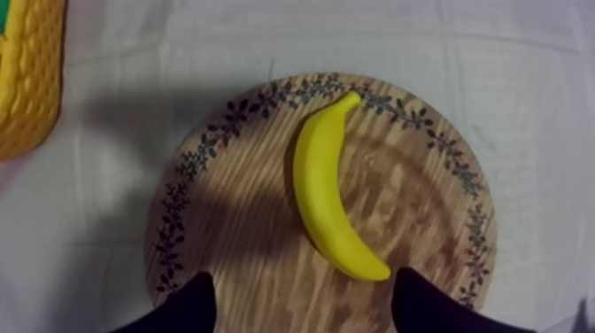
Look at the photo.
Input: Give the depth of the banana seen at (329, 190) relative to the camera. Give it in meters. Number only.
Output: 0.277
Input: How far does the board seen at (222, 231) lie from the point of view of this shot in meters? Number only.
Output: 0.290
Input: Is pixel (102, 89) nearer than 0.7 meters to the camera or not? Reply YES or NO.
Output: YES
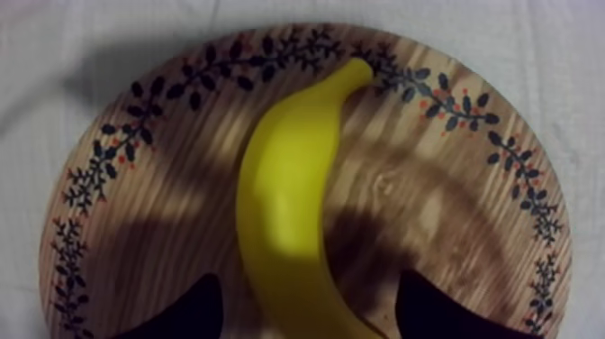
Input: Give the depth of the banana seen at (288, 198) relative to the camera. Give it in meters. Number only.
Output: 0.138
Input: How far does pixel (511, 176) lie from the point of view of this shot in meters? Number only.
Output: 0.163
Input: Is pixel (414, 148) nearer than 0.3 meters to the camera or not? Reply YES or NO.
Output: YES
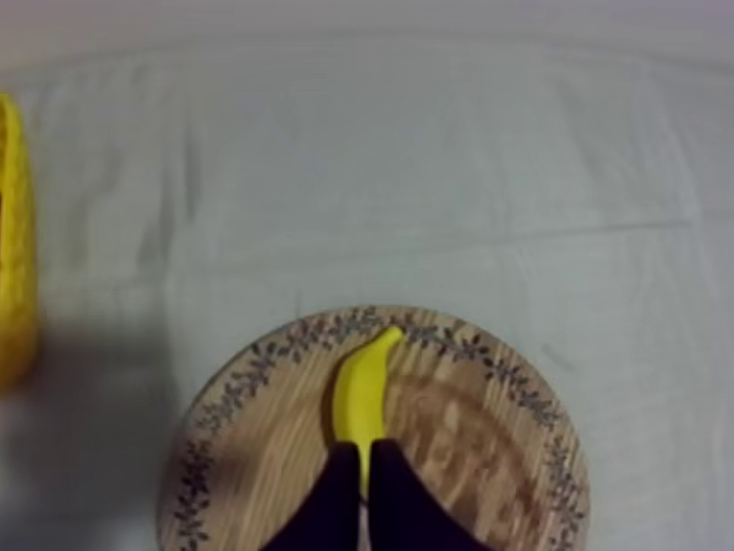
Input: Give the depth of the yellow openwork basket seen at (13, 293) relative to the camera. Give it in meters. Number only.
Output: 0.303
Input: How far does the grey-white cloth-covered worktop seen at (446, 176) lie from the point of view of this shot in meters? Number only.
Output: 0.505
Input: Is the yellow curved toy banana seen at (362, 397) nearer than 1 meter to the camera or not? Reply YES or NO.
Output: YES
